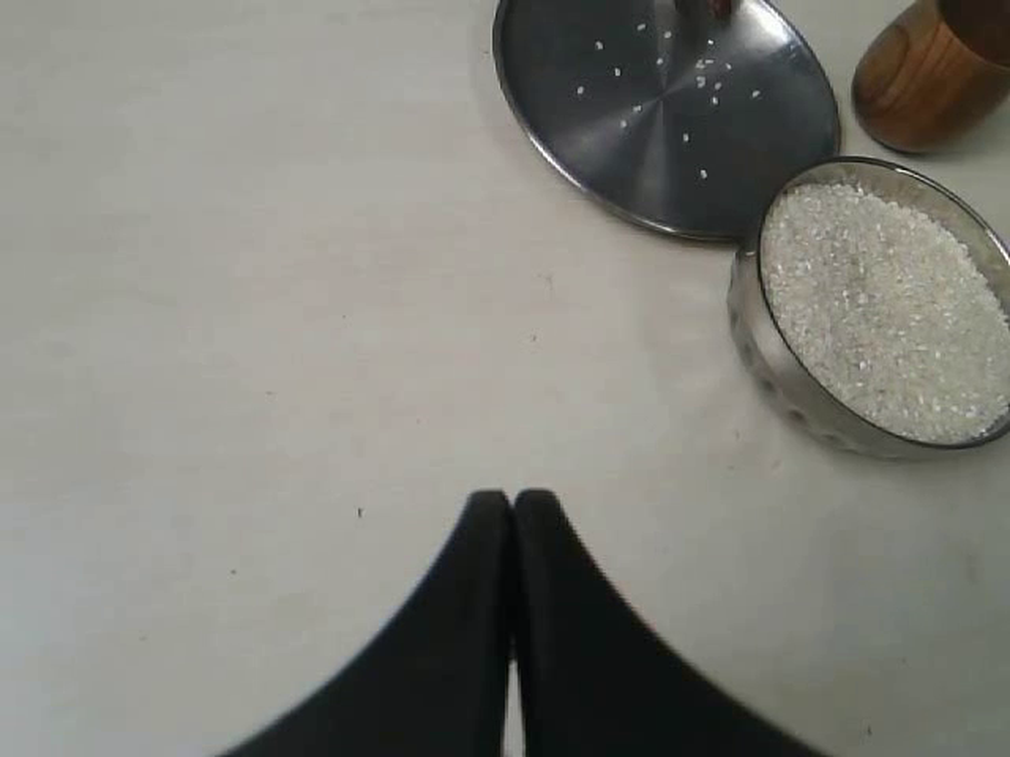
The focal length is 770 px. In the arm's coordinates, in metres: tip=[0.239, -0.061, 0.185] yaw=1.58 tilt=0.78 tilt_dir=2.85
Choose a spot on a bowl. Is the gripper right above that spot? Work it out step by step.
Bowl: at (789, 396)
Going straight down, the gripper lands at: (360, 609)
Offset right in the image ≈ 0.167 m
Offset up in the image ≈ 0.085 m
Image right, in the arm's axes = (cos(yaw), sin(yaw)) = (cos(1.58), sin(1.58)) = (-0.009, 1.000)
Image up, in the arm's axes = (-sin(yaw), cos(yaw)) = (-1.000, -0.009)
Move = offset right × image right + offset up × image up = 0.167 × (-0.009, 1.000) + 0.085 × (-1.000, -0.009) = (-0.087, 0.166) m
Target = tip + move = (0.239, -0.061) + (-0.087, 0.166) = (0.152, 0.105) m
Distance to move = √((-0.087)² + 0.166²) = 0.187 m
Lined up (within 0.02 m)? 0.187 ≥ 0.02, so no
